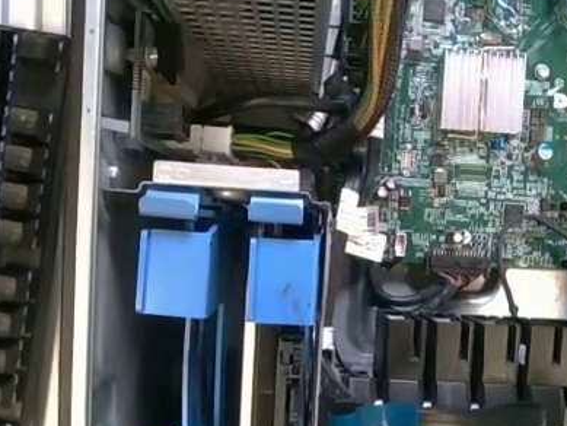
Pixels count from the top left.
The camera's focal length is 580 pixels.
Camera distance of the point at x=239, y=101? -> About 234 millimetres
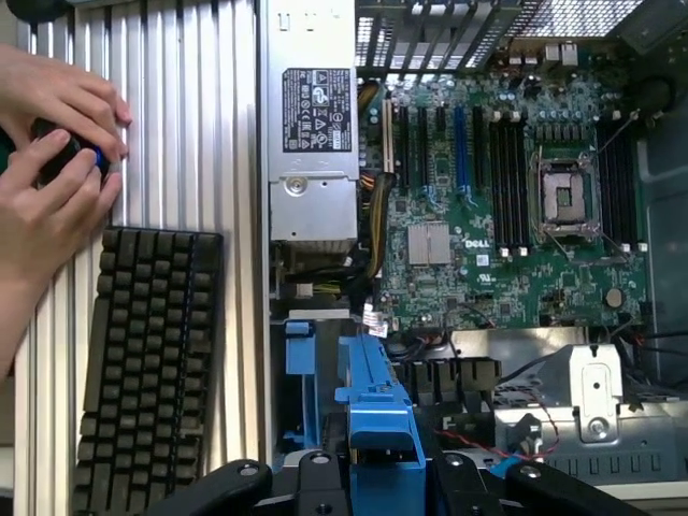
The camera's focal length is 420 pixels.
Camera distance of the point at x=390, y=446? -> About 104 millimetres
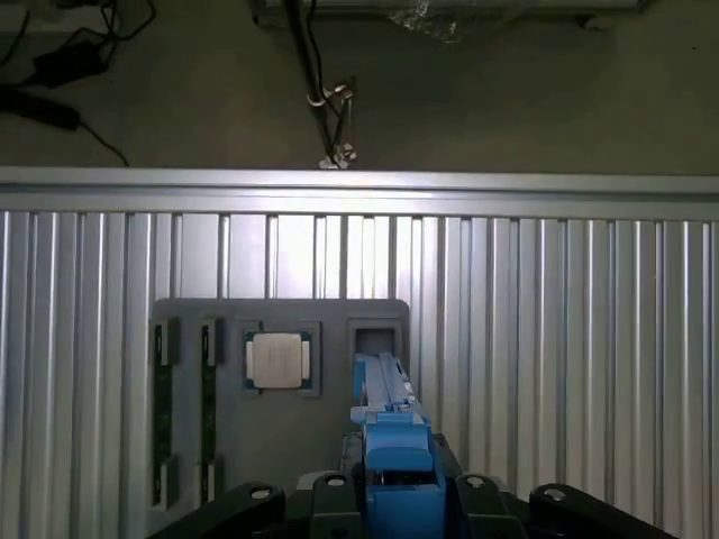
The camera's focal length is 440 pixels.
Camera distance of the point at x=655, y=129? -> About 1189 millimetres
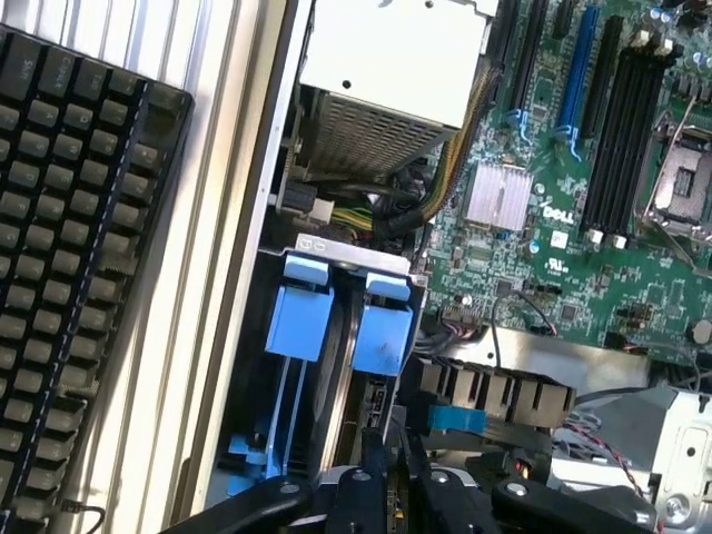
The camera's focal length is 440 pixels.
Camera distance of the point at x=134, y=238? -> About 282 millimetres
